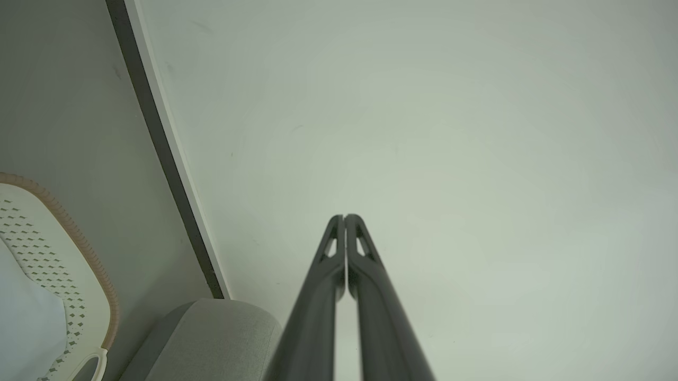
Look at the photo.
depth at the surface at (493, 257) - 79.1 centimetres.
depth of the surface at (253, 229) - 78.2 centimetres.
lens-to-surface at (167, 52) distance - 53.5 centimetres.
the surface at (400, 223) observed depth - 74.2 centimetres.
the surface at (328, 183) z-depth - 68.6 centimetres.
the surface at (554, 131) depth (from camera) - 58.0 centimetres.
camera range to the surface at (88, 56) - 46.4 centimetres.
